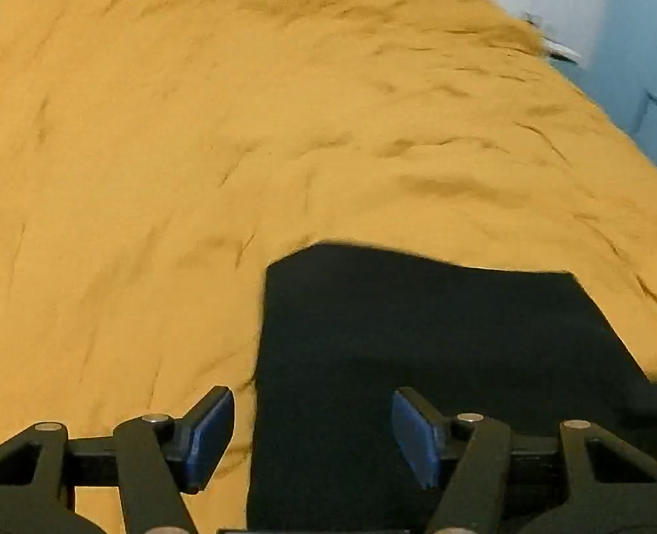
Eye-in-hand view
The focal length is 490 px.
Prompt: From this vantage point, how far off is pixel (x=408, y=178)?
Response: ~48.2 cm.

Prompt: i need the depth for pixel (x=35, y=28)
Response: ~83.5 cm.

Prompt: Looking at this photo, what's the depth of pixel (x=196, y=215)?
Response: ~40.7 cm.

